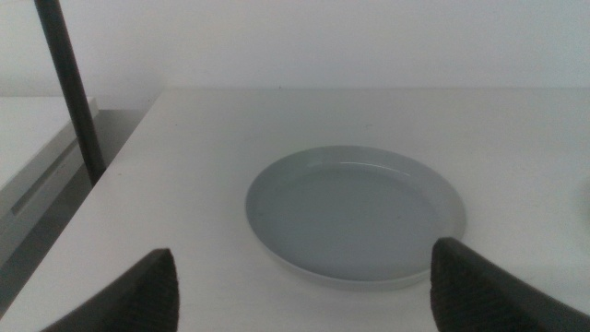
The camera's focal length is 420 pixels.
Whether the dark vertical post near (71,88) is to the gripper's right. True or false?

false

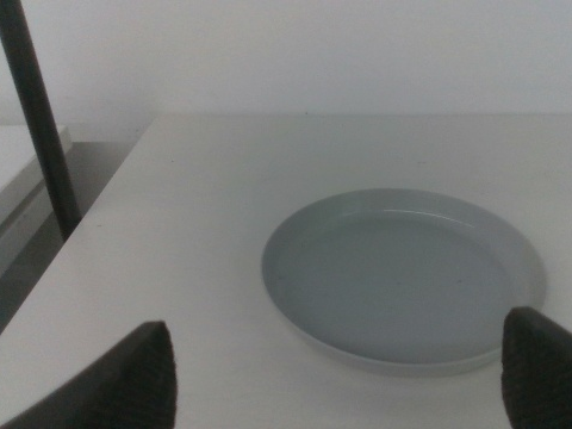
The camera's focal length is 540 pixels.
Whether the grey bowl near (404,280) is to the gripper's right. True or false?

true

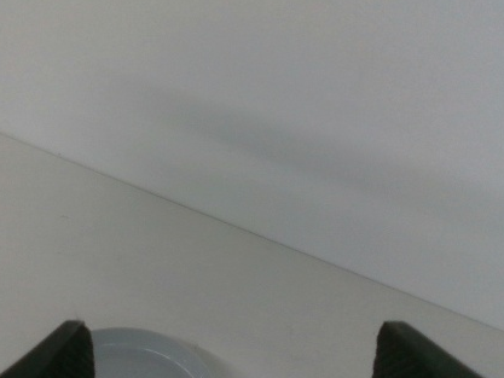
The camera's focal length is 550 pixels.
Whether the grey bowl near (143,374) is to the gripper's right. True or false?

false

